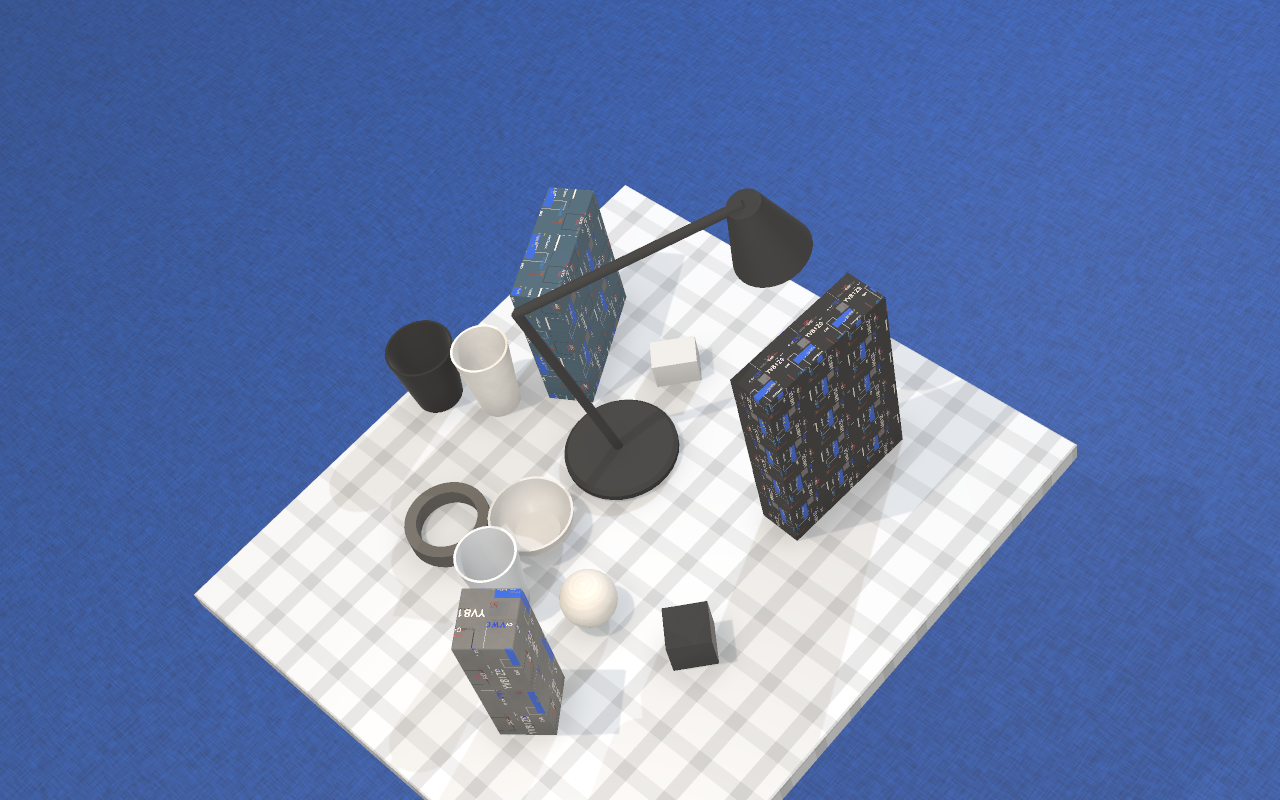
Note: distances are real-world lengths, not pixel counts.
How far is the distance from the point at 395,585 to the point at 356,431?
98.6 cm

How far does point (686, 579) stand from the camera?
2.105 meters

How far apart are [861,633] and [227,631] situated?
129.5 centimetres

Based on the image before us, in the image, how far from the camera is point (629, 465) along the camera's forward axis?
2189 mm

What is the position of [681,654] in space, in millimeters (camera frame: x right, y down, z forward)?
(46, 280, 2011)

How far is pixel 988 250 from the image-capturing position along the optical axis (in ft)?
10.167

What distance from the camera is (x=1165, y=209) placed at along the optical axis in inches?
121.25

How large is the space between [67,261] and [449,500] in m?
1.581

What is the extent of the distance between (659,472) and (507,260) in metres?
1.189

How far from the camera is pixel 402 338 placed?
7.482ft

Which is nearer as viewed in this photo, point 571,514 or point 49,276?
point 571,514

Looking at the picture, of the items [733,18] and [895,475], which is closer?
[895,475]

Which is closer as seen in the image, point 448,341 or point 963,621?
point 448,341

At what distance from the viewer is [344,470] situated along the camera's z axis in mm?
2286

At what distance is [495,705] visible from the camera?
1972 millimetres

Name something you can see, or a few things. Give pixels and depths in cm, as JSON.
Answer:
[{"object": "bowl", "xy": [533, 514], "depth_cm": 219.0}, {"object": "cup", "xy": [487, 368], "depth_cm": 219.5}]

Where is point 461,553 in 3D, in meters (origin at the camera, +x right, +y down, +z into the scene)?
(-0.202, 0.173, 2.064)

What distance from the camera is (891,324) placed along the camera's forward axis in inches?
119.97
